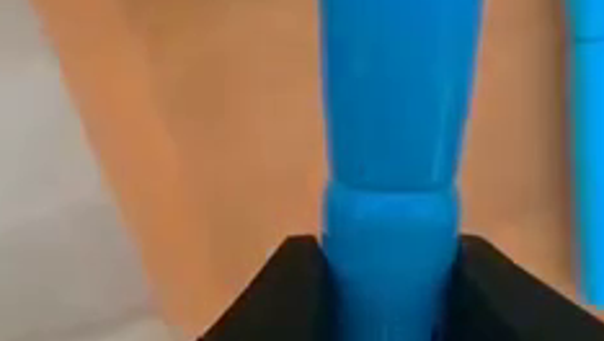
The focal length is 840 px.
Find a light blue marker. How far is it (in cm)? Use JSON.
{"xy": [398, 156], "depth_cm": 8.9}
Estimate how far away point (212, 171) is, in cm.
27.1
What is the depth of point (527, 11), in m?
0.269
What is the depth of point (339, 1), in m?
0.088
